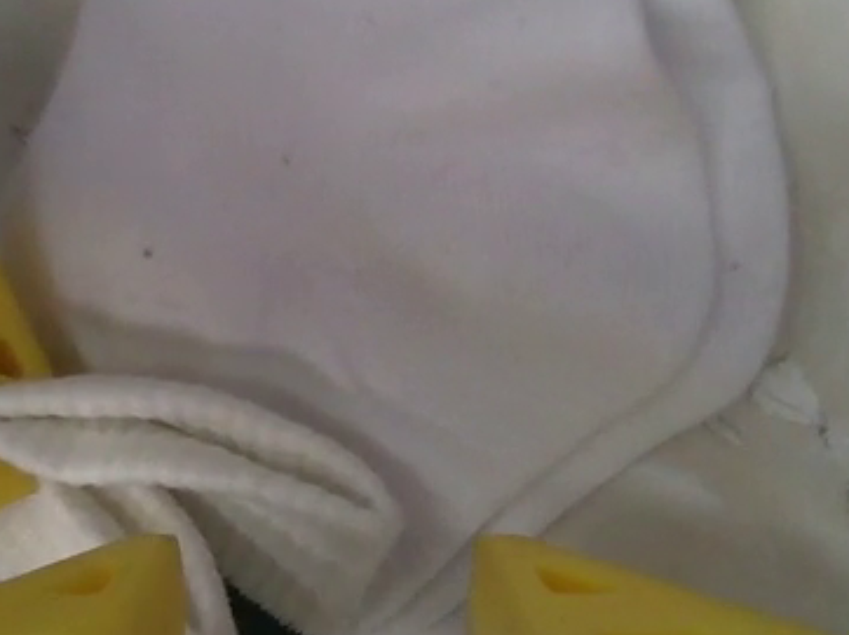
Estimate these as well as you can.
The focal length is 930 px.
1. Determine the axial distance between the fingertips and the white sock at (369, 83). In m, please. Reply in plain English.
Approximately 0.054 meters.
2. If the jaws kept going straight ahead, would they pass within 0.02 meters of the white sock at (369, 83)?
no
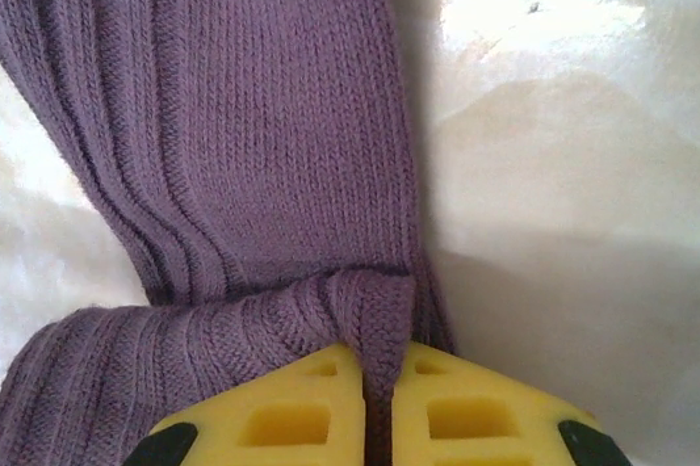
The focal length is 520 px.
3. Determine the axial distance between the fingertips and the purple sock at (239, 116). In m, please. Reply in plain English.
Approximately 0.017 meters.
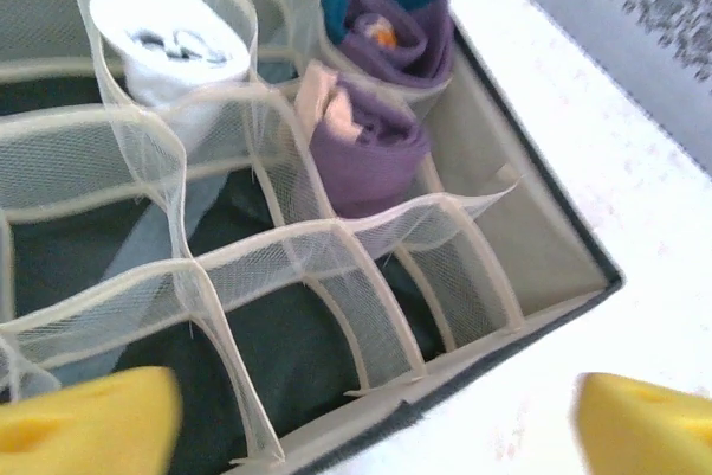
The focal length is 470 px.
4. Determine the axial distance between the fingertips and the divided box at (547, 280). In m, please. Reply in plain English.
Approximately 0.151 meters.
